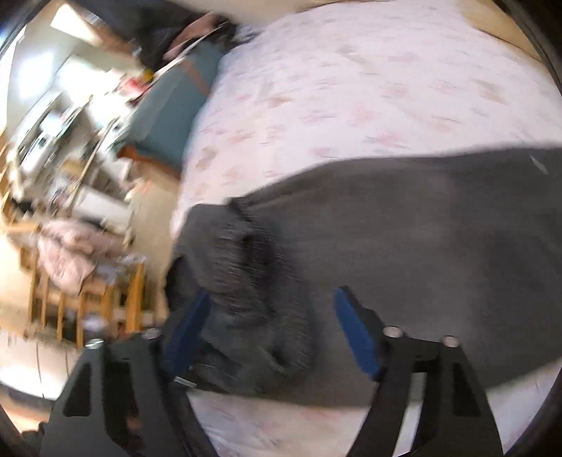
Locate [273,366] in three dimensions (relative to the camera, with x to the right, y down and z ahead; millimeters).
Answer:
(0, 146, 209)

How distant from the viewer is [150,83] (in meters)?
0.789

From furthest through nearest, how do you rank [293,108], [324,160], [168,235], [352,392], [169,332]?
[168,235] > [293,108] > [324,160] > [352,392] > [169,332]

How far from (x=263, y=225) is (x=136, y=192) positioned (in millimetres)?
2433

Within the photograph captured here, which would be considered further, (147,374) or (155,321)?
(155,321)

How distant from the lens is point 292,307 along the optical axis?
0.238m

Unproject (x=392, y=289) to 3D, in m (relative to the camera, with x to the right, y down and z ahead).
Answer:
(0.117, 0.055, 0.184)

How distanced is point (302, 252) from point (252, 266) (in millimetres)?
62

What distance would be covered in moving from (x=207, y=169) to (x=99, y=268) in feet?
3.913

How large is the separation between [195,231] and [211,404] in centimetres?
28.4

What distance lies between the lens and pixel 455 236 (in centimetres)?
15.8

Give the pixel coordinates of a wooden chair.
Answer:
(88, 298)

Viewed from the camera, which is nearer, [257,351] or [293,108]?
[257,351]

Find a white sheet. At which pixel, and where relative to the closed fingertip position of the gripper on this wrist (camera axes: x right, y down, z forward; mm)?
[350, 88], offset (138, -297, 175)

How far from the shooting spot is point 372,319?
83 millimetres

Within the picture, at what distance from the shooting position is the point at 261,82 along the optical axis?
492 mm

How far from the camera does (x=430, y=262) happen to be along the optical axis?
16.9 cm

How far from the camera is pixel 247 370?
21.9cm

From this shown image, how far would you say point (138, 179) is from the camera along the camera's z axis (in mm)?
764
